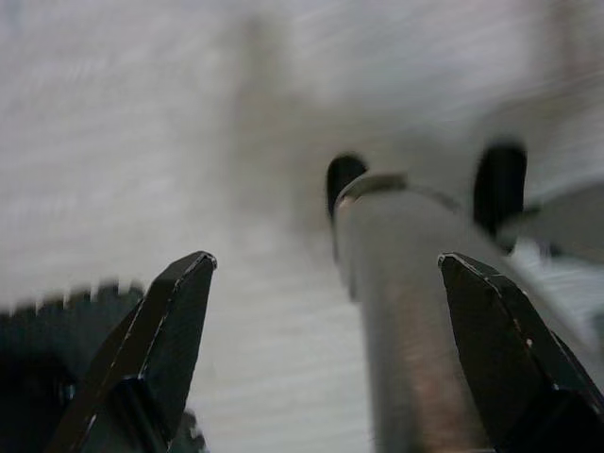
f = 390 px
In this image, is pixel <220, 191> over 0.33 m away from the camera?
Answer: yep
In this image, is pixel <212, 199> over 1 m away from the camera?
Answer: nope
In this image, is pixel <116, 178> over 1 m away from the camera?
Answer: nope
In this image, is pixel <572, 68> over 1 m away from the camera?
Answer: nope
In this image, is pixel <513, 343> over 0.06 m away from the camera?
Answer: yep
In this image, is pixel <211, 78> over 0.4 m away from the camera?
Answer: yep
